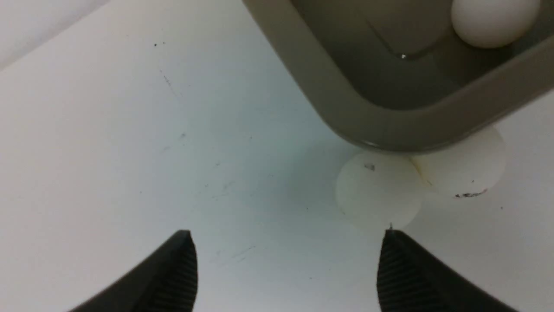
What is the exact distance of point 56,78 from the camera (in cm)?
26.3

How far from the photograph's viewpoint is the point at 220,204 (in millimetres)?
217

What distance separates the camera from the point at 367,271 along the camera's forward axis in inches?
7.58

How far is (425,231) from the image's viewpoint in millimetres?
193

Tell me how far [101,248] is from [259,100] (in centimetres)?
12.3

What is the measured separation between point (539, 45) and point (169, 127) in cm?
18.8

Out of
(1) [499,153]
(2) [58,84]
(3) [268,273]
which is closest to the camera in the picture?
(1) [499,153]

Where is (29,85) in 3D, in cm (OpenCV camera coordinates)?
(-16.9, -5.1, 26.5)

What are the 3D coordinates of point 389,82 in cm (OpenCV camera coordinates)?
(6.2, -4.4, 22.1)

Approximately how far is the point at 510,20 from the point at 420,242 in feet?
0.38

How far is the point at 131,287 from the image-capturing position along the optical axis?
0.272ft

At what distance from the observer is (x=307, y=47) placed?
5.28 inches

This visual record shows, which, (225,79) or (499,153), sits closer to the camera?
(499,153)

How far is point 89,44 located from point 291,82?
144mm

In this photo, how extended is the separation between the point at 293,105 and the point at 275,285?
10.0 centimetres

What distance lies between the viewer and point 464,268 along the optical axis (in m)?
0.18

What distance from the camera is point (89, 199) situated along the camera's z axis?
232mm

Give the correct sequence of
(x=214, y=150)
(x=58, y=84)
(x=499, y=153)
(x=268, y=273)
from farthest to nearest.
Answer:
1. (x=58, y=84)
2. (x=214, y=150)
3. (x=268, y=273)
4. (x=499, y=153)

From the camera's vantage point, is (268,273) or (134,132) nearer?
(268,273)

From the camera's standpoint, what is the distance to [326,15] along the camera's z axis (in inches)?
9.51

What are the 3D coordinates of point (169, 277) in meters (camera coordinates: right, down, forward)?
(-0.026, 0.027, 0.092)

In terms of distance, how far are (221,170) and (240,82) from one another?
5.6cm

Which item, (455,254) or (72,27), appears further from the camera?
(72,27)
